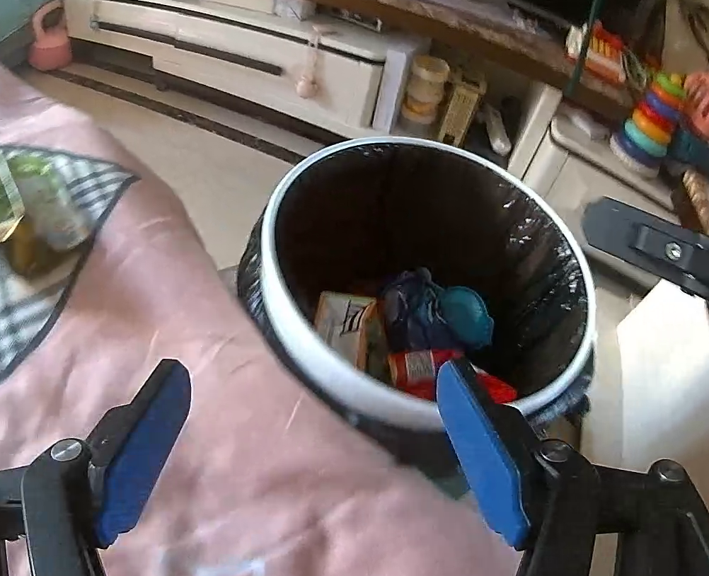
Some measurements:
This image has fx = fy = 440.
what is distance between the TV stand @ (260, 49) and the green crumpled packet @ (26, 211)
In mm, please. Leave out the unit.
949
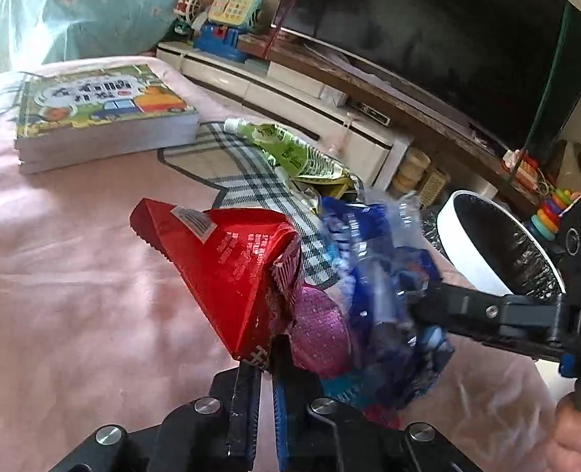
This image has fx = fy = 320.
what is distance between the point at (124, 140) and the red wrapper @ (226, 271)
In mm, please. Leave out the unit.
191
